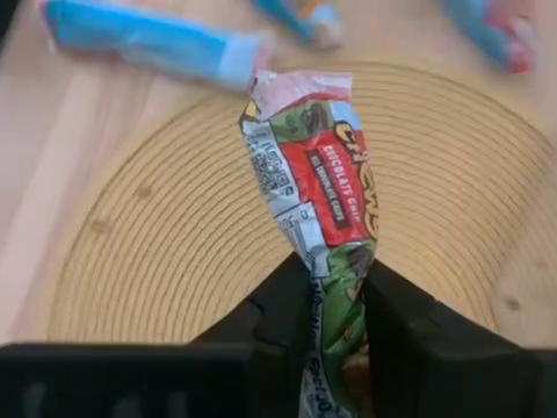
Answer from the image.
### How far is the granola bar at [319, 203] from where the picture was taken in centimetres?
Seen from the camera, the granola bar at [319, 203] lies at a depth of 8.7 centimeters.

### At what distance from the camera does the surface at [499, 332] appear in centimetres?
The camera is separated from the surface at [499, 332] by 21.4 centimeters.

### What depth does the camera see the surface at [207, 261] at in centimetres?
In camera coordinates, the surface at [207, 261] has a depth of 21.8 centimeters.

